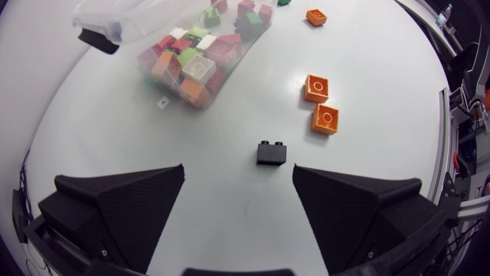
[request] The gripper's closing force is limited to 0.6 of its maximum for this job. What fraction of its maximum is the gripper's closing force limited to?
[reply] The closing force is limited to 0.6 of its maximum.
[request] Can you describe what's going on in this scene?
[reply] A gripper with two dark jaws is held over a white surface with several small toy bricks scattered on it. A clear plastic container holding a mix of colorful bricks is near the top left. Some cables and equipment can be seen beyond the edge of the surface.
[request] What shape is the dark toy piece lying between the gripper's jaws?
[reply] It is a small rectangular block with studs on top.
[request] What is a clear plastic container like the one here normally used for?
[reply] It is normally used for storing or holding small items.
[request] the black brick seen at (x=272, y=152), width
[reply] roughly 1.2 inches
